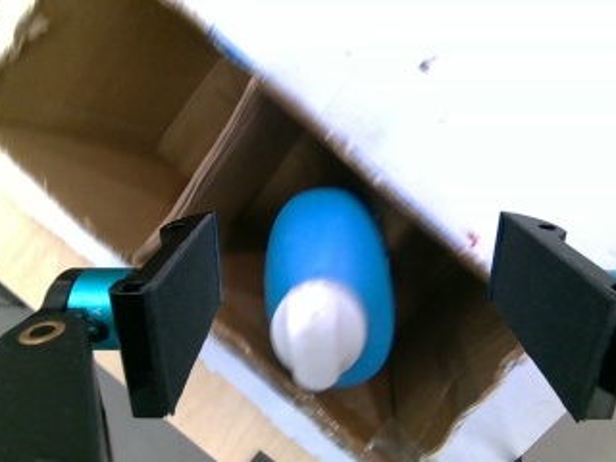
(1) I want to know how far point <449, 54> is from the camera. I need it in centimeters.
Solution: Its depth is about 30.5 centimeters.
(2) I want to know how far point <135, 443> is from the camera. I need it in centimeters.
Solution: Its depth is about 109.4 centimeters.
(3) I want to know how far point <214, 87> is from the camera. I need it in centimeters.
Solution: Its depth is about 33.7 centimeters.
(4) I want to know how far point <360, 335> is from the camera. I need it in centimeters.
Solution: Its depth is about 15.0 centimeters.
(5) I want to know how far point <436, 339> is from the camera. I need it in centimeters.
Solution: Its depth is about 25.7 centimeters.
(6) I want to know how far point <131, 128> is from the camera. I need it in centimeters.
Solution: Its depth is about 30.0 centimeters.
